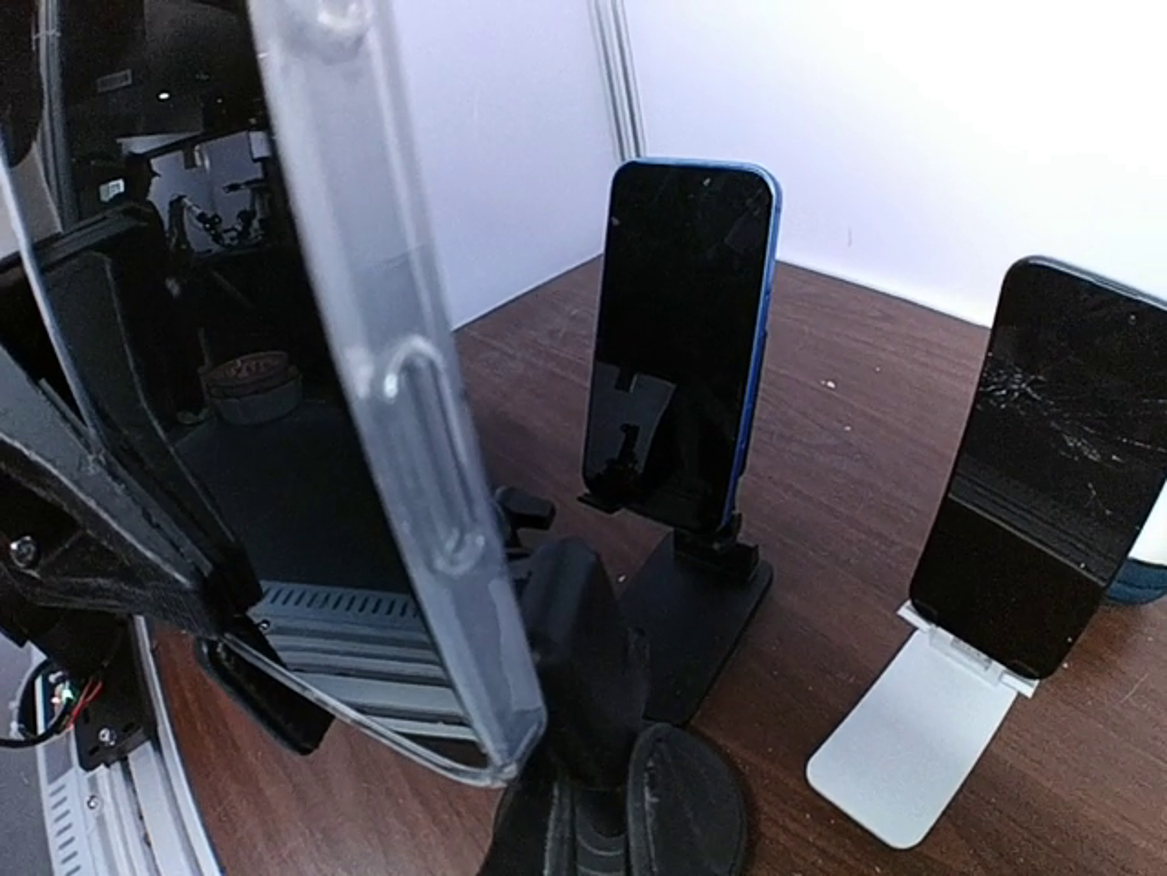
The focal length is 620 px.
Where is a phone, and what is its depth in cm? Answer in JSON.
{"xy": [690, 245], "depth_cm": 22.3}
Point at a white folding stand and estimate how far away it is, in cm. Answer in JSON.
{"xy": [901, 756], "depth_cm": 23.3}
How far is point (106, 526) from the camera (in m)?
0.074
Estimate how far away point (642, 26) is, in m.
0.646
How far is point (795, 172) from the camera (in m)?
0.610
